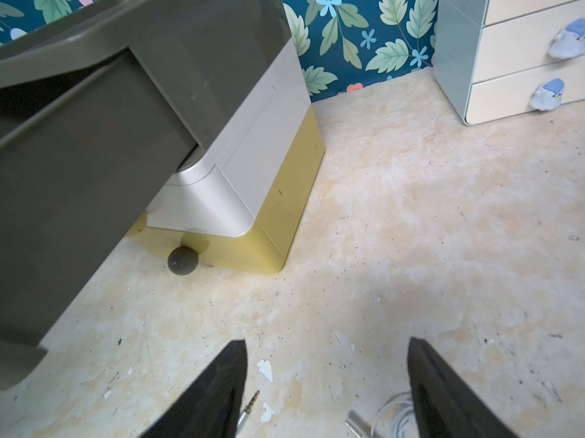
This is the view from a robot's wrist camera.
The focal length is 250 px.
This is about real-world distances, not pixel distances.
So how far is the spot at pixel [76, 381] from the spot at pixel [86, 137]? 11.0 inches
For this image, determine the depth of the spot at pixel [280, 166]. 10.0 inches or so.
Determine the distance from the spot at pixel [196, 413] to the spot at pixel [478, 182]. approx 12.0 inches
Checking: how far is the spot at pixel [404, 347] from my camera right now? Its depth is about 7.5 inches.
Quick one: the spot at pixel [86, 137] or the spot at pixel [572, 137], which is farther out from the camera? That's the spot at pixel [572, 137].
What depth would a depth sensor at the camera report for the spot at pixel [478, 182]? Estimated at 9.8 inches.
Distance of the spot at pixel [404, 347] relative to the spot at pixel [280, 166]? 7.4 inches or so.
